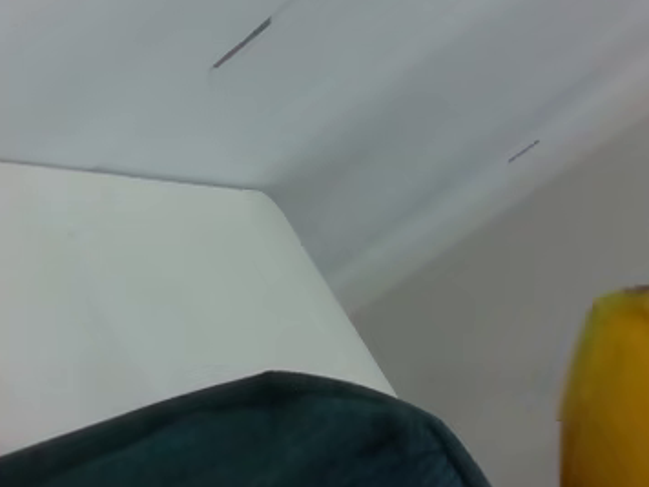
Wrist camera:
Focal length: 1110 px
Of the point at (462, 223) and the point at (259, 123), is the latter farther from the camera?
Nope.
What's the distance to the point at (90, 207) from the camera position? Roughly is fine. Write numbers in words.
Six hundred fifty-five millimetres.
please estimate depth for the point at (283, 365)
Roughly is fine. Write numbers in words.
Seven hundred seventy-one millimetres.
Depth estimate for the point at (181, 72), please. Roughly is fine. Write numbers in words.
Six hundred nine millimetres.
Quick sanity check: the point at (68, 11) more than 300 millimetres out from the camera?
Yep.
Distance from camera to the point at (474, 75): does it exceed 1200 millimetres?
Nope.
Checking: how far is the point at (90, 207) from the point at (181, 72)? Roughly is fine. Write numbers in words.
One hundred five millimetres.
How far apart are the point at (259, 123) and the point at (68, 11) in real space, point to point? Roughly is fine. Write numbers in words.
Two hundred seventy millimetres.
